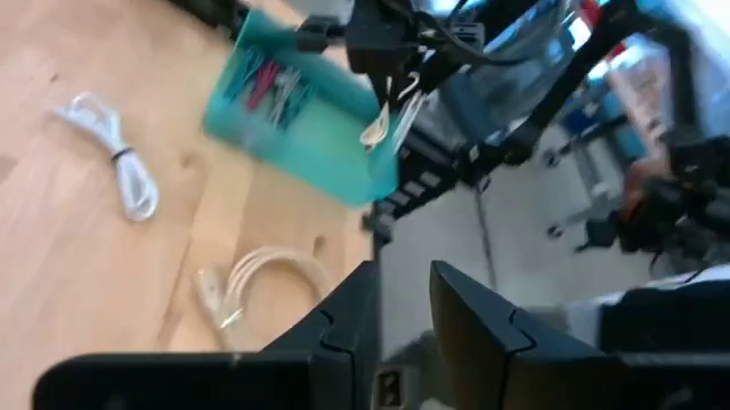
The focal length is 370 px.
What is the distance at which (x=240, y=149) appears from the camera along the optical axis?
1.454ft

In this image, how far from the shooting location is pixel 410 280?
70.52 inches

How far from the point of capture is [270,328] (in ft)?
1.223

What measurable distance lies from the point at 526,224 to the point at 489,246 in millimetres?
728

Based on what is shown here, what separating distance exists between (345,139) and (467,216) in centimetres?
195.4

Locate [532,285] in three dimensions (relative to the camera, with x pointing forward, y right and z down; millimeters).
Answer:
(2602, 1161, 542)

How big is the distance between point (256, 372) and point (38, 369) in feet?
1.049

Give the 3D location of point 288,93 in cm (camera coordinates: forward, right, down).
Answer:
(52.3, -11.3, -16.3)

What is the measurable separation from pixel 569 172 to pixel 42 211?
4602mm

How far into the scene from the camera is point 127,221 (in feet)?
1.076

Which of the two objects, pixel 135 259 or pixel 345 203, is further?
pixel 345 203

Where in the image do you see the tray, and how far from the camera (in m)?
(309,124), 0.545 m

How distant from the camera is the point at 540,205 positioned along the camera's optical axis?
3.386 metres

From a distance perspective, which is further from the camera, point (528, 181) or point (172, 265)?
point (528, 181)

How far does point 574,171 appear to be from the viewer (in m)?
4.048

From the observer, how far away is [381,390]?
1.330 ft

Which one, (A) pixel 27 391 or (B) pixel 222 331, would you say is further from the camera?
(B) pixel 222 331

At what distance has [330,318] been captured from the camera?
70 millimetres
